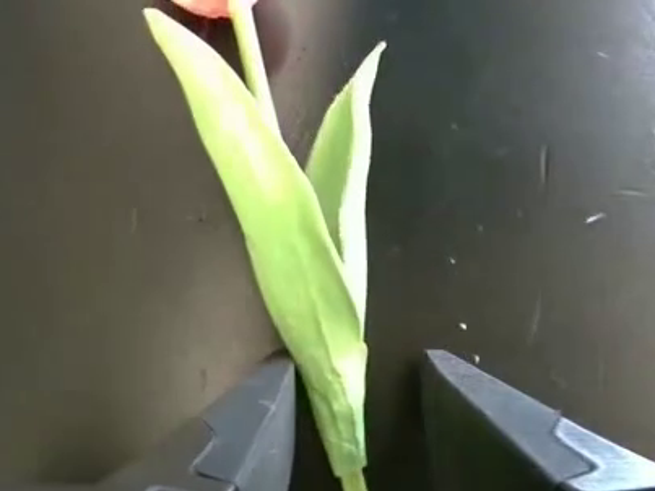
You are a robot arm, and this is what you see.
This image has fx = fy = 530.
Input: Give the two-axis move, ignoring depth, that centers the gripper on the leaf at 322,366. Measure in cm. Leave out the unit. Count right and down as positive.
Output: [-1.0, -0.6]
